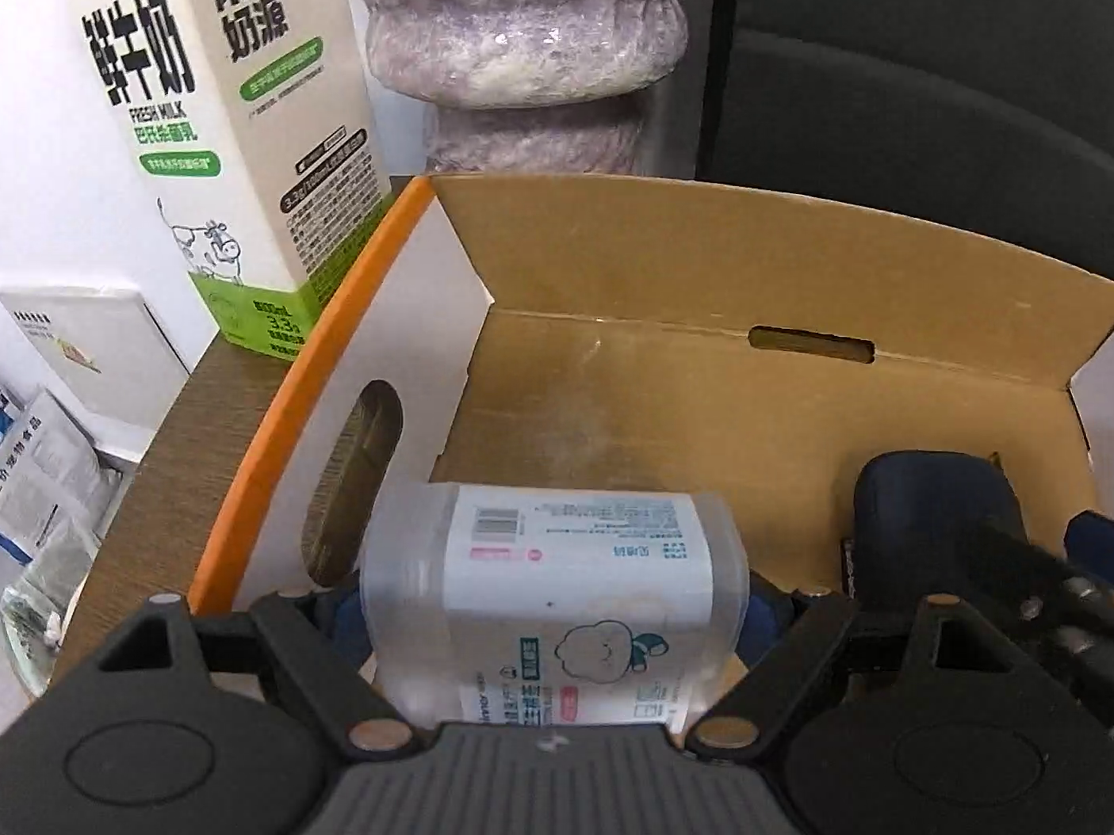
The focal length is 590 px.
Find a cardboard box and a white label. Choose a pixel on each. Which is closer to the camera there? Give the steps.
Cardboard box: at (720, 291), depth ~ 23.3 cm
White label: at (553, 584), depth ~ 11.2 cm
Comparison: 11.2 < 23.3
Closer: white label
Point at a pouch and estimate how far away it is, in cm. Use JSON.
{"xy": [934, 512], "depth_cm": 16.2}
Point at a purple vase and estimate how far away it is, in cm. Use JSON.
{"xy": [522, 21], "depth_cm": 16.2}
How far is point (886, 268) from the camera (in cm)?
20.4
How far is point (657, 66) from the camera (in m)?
0.187
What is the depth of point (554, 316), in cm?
25.4
